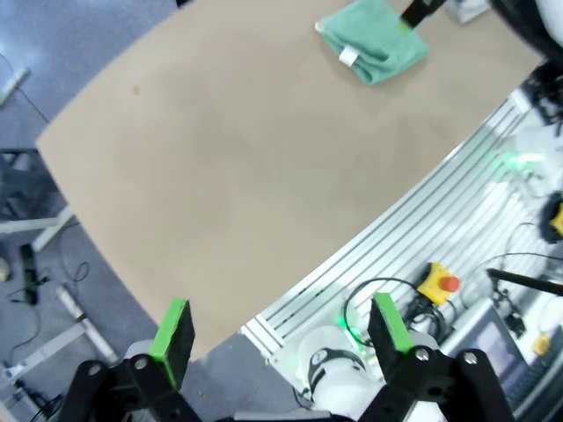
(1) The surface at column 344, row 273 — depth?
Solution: 73.2cm
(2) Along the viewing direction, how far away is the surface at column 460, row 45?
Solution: 58.2cm
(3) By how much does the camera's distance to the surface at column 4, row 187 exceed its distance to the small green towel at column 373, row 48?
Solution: 46.4cm
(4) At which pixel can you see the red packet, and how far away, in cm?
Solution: I can't answer that: there isn't a red packet in the photo.
